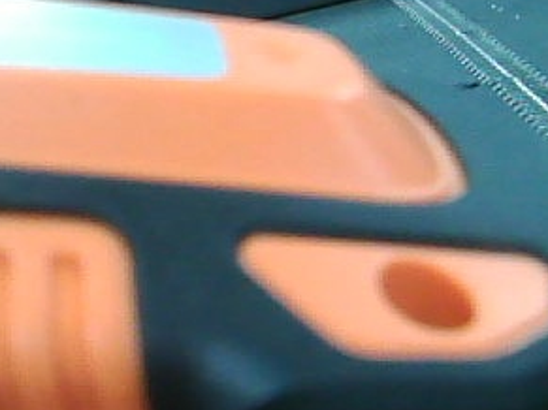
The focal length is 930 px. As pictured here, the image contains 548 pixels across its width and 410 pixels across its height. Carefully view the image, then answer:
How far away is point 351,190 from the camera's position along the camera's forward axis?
71 mm

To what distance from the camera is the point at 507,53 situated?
532mm

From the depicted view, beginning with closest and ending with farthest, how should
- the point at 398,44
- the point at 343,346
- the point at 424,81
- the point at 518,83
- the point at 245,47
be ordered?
the point at 343,346 → the point at 245,47 → the point at 518,83 → the point at 424,81 → the point at 398,44

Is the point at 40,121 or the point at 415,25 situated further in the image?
the point at 415,25

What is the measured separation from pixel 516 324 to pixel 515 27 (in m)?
0.536

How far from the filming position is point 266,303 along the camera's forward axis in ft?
0.203

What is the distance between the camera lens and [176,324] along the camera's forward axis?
0.060 metres

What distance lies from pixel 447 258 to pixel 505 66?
46.8 cm

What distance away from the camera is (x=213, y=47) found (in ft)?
0.277

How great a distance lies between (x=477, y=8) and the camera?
2.021 feet

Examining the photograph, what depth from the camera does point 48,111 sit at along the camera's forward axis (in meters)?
0.071

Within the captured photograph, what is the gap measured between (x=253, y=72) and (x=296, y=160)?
0.44 inches

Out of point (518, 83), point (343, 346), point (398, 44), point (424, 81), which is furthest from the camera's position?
point (398, 44)

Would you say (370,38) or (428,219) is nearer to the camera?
(428,219)

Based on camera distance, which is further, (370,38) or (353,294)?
(370,38)

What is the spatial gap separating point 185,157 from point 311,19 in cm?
64.2

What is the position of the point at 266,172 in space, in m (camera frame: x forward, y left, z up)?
(0.071, 0.001, 0.003)

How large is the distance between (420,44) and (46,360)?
53.9cm

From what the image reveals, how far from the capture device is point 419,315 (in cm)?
6.5

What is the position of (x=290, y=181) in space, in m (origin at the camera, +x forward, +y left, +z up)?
(0.071, -0.001, 0.002)

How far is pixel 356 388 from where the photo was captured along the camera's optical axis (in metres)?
0.062

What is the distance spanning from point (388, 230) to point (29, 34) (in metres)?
0.036

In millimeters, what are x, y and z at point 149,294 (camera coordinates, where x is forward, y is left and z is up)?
(62, 8, -6)
